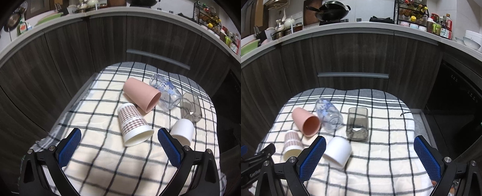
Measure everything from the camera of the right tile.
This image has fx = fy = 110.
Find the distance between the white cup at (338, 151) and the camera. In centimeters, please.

Approximately 21.9 cm

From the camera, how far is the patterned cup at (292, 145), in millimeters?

Approximately 216 mm

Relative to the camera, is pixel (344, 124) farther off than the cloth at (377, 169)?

Yes

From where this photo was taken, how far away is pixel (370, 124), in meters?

Approximately 0.360 m

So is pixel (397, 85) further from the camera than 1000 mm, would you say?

No

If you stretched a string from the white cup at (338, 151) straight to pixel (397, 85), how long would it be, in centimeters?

Approximately 75.2 cm

